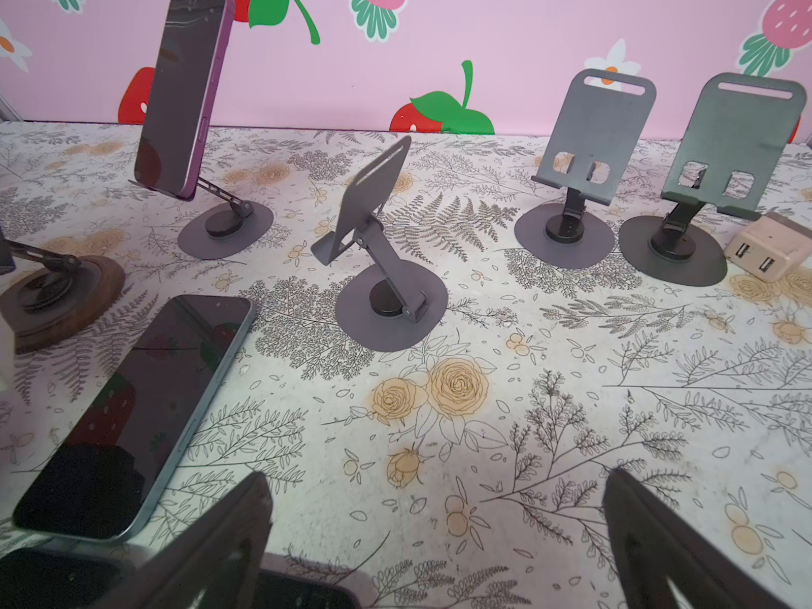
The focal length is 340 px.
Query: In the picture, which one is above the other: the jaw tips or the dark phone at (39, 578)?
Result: The jaw tips
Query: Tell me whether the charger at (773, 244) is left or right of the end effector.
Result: Right
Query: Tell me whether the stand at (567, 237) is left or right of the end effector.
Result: Right
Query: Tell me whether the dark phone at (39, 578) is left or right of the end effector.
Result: Left
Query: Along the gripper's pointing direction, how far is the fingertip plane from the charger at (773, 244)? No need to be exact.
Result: Approximately 18 cm
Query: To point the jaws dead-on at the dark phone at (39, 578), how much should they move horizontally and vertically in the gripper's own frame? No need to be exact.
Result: Left: 18 cm; down: 9 cm
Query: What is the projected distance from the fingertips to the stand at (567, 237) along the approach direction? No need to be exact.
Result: Approximately 22 cm
